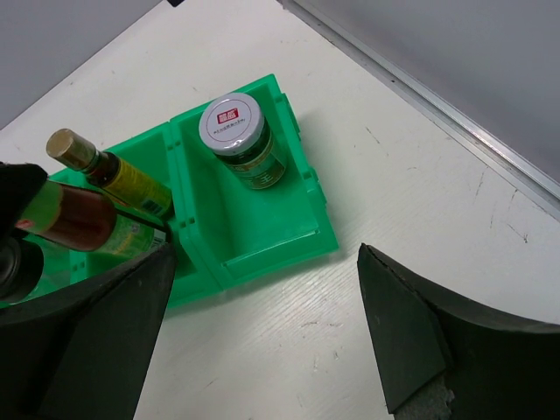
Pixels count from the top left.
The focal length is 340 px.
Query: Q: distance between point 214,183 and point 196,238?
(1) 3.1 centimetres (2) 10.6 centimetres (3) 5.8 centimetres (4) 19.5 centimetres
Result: 2
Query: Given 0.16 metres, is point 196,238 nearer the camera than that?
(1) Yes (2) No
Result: 2
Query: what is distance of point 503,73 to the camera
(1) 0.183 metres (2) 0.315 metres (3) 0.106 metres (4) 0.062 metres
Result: 2
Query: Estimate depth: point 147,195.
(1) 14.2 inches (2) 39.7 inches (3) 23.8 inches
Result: 1
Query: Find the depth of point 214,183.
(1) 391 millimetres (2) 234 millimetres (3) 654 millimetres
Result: 1
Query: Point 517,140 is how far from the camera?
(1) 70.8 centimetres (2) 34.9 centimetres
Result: 2
